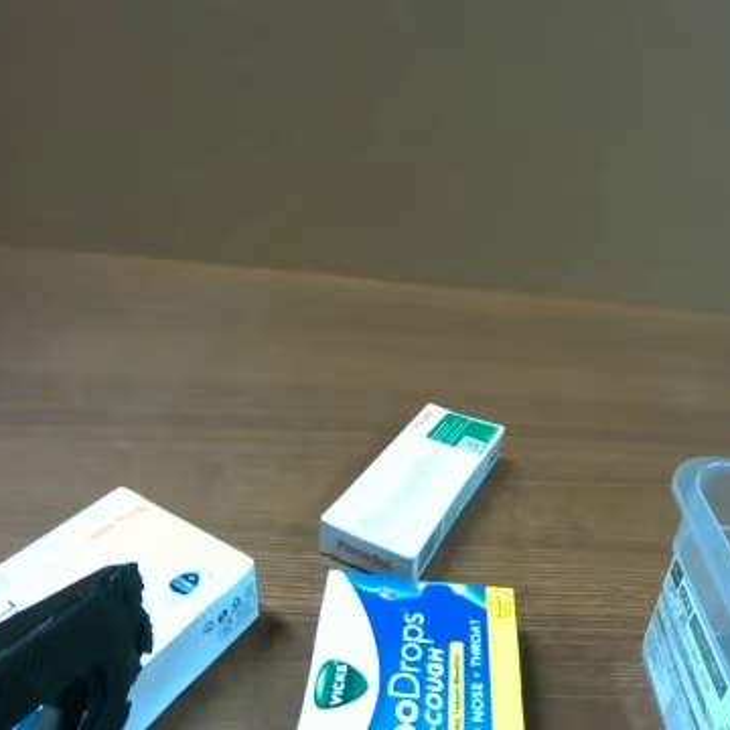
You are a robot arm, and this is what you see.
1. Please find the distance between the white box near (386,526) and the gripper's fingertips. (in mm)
217
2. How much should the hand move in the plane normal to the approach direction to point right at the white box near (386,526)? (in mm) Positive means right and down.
(-37, 128)
